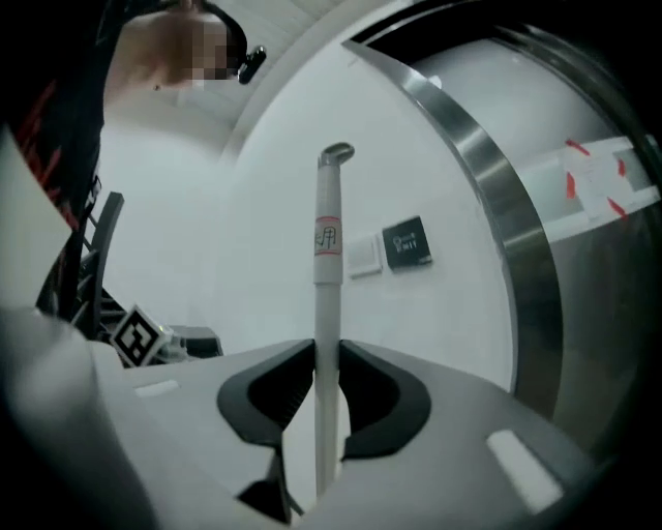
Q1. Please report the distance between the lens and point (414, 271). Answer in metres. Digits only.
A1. 0.275

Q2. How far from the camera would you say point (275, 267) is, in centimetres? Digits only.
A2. 59.8

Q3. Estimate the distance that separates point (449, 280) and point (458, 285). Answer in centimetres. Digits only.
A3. 1.8

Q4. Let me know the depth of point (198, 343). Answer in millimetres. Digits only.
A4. 1073

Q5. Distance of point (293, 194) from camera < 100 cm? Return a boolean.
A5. true

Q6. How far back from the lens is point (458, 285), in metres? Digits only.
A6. 0.218

